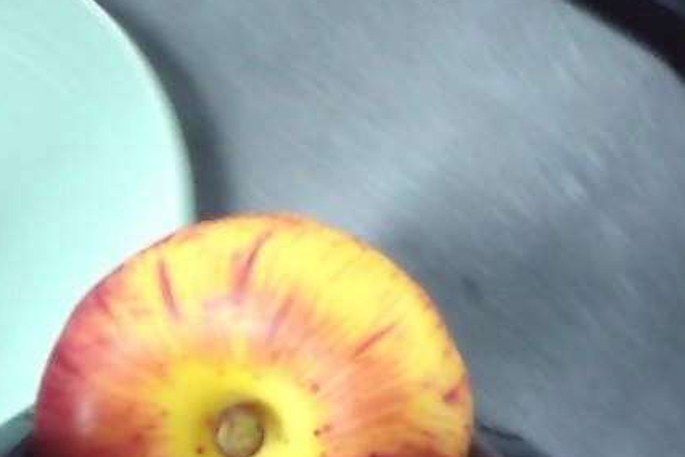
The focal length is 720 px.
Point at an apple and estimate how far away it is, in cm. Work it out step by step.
Pixel: (256, 403)
Opposite edges: (34, 444), (470, 425)
Size in the image = √((470 − 34)² + (444 − 425)²) = 436 px
Physical size ≈ 6.4 cm
Distance from the camera = focal length × physical size ÷ size in the image = 720 × 6.4 ÷ 436 = 10.6 cm
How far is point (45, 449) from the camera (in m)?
0.11
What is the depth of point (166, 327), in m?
0.10
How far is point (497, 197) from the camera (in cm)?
24.5
